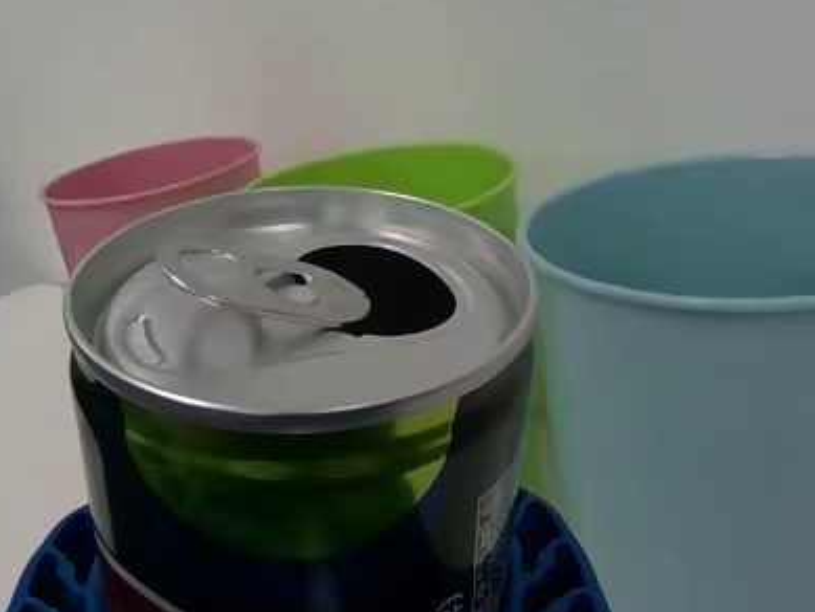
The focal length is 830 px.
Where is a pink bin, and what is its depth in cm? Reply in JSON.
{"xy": [82, 208], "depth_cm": 55.3}
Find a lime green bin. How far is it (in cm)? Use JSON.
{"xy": [453, 183], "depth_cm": 50.3}
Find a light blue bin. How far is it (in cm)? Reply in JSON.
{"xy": [679, 342], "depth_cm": 26.9}
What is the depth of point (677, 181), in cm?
39.3
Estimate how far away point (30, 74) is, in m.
0.917
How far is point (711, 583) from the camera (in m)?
0.299
